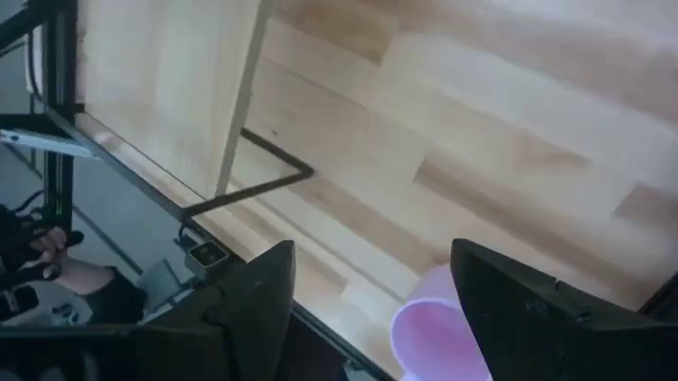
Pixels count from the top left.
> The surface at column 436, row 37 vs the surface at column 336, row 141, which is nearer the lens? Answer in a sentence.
Of the surface at column 436, row 37 and the surface at column 336, row 141, the lower depth value goes to the surface at column 436, row 37.
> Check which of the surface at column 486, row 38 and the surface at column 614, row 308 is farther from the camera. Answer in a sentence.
Between the surface at column 486, row 38 and the surface at column 614, row 308, the one lying at greater depth is the surface at column 486, row 38.
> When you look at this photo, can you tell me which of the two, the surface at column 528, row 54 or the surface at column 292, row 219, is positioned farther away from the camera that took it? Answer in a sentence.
Out of the surface at column 528, row 54 and the surface at column 292, row 219, the one further from the camera is the surface at column 292, row 219.
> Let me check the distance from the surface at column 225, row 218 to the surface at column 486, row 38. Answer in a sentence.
The straight-line distance between the surface at column 225, row 218 and the surface at column 486, row 38 is 39.8 cm.
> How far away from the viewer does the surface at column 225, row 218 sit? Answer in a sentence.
The camera is separated from the surface at column 225, row 218 by 50.1 cm.
